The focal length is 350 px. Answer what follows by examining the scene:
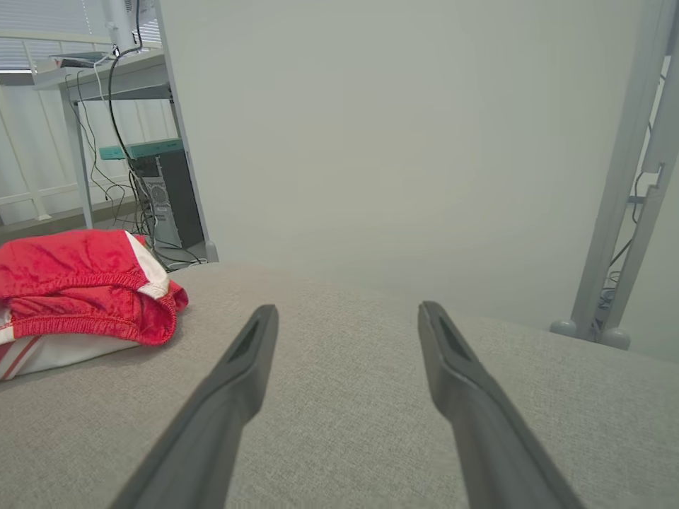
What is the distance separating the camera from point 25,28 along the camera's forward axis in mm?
1691

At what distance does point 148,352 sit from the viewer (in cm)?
31.5

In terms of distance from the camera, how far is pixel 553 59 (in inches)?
18.65

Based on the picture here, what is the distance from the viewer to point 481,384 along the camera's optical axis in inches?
2.81

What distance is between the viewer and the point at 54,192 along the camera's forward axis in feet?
6.282

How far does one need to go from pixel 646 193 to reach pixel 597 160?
0.250 ft

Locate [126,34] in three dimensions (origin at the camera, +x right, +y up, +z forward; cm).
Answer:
(-60.0, 61.8, 100.9)

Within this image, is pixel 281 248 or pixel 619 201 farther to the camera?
pixel 281 248

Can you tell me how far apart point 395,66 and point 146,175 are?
1296 mm

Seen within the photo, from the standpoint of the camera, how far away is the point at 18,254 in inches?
13.31

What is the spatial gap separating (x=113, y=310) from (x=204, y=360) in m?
0.089

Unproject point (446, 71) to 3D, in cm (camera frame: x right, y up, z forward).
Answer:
(16.4, 28.0, 55.2)

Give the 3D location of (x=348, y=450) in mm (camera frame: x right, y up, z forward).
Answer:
(5, -118, 200)

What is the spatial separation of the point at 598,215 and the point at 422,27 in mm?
383

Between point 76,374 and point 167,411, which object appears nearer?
point 167,411

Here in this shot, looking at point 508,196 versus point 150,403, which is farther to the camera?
point 508,196

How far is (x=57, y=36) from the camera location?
5.858 feet

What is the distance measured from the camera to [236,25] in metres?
0.743

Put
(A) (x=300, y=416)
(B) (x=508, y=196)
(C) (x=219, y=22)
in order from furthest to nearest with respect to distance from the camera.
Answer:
(C) (x=219, y=22), (B) (x=508, y=196), (A) (x=300, y=416)

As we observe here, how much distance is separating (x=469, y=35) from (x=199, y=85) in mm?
625

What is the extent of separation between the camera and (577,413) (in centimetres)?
22.0

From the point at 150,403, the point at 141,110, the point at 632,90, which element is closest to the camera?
the point at 150,403

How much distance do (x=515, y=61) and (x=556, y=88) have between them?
68 millimetres
